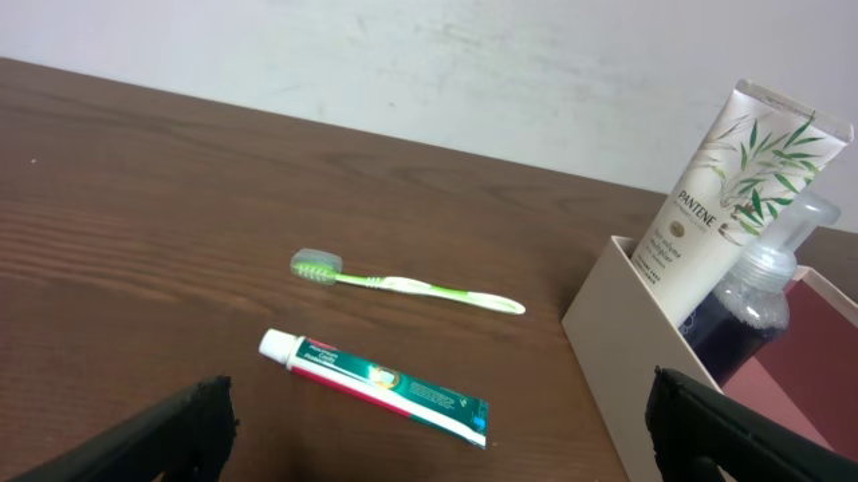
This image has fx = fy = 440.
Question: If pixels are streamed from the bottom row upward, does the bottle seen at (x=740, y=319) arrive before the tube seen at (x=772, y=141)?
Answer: yes

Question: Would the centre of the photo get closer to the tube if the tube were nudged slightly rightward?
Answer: no

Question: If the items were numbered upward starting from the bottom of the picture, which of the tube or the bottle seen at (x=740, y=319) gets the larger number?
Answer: the tube

